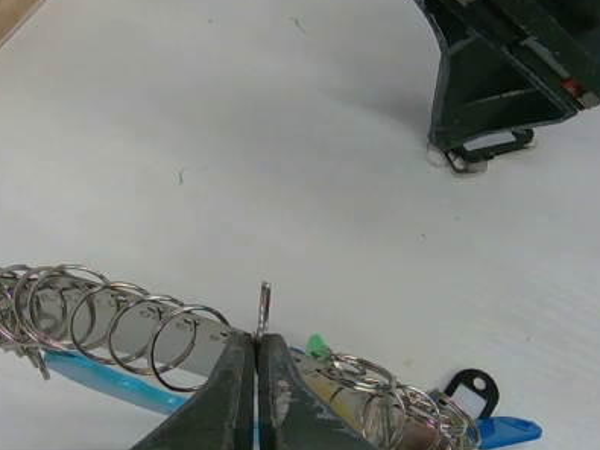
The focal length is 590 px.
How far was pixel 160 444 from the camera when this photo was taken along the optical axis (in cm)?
7.7

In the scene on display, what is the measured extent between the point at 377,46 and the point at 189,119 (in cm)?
12.7

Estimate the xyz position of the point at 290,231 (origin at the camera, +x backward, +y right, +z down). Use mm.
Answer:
(-313, -5, 4)

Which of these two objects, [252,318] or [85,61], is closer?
[252,318]

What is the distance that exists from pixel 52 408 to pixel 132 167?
0.14 m

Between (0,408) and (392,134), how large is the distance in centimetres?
25.0

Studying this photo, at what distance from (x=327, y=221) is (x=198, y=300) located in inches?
3.13

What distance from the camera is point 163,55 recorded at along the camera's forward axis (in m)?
0.38

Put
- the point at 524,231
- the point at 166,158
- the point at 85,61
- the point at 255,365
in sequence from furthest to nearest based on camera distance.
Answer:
the point at 85,61
the point at 166,158
the point at 524,231
the point at 255,365

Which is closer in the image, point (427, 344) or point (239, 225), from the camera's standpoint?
point (427, 344)

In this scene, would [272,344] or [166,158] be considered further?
[166,158]

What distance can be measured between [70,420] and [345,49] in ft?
0.88

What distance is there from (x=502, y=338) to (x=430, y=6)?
15.2 cm

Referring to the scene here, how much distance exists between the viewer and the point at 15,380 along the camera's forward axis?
0.27m

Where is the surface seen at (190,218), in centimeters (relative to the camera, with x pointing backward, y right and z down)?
(-31.8, -5.9, -0.3)

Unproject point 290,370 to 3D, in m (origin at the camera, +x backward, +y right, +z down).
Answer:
(-0.113, -0.002, 0.028)

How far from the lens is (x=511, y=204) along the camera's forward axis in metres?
0.32

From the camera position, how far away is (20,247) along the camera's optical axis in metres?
0.31

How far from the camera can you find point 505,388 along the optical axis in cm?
27.0

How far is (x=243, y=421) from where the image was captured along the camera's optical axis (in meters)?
0.09

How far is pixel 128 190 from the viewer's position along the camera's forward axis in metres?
0.33

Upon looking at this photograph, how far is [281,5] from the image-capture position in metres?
0.40

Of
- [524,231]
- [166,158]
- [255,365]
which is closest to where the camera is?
[255,365]
